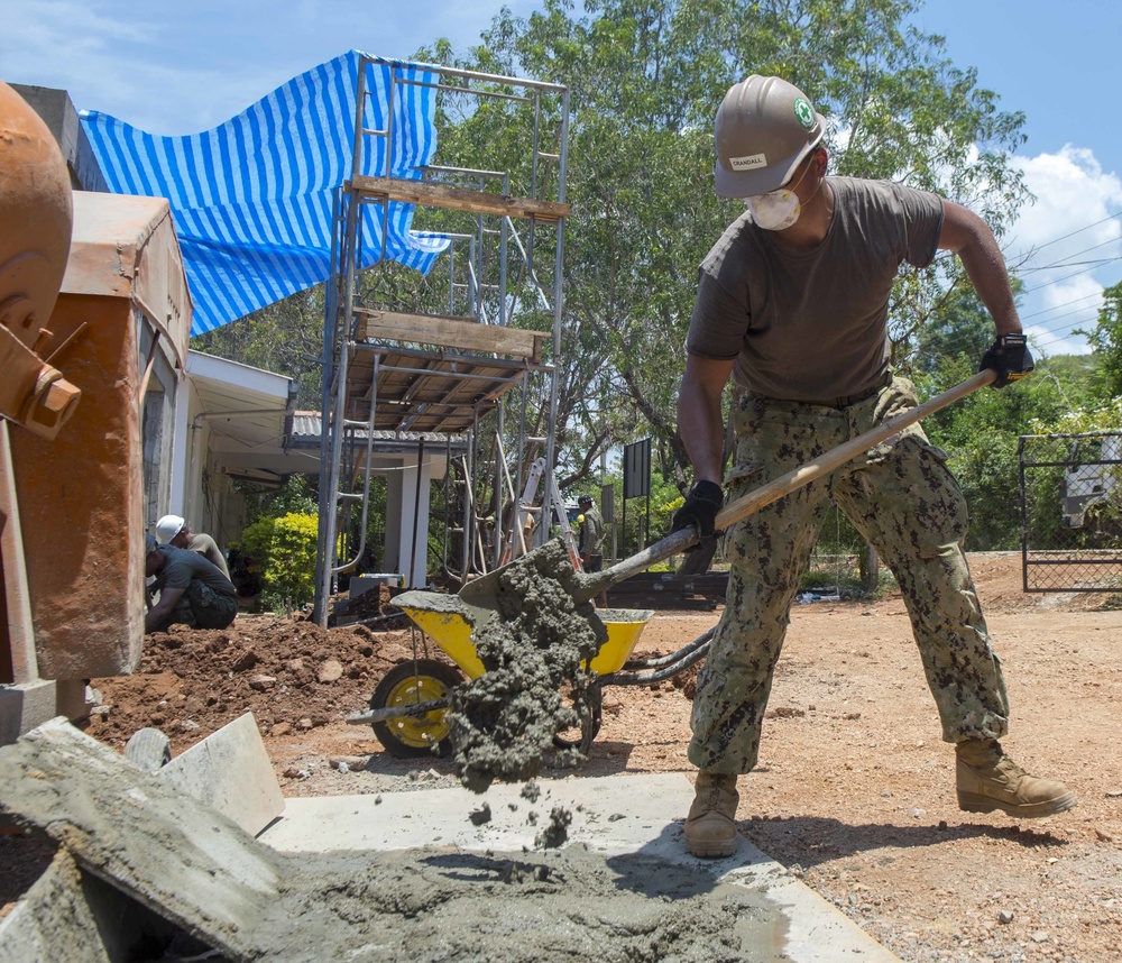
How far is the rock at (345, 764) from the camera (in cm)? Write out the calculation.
Edge pixels: (328, 764), (367, 764)
Physical size ≈ 17.4 cm
Size in the image = 367 - 328 = 39 px
Focal length ≈ 1040 px
Distance = focal length * physical size / size in the image = 1040 * 17.4 / 39 = 464.0 cm
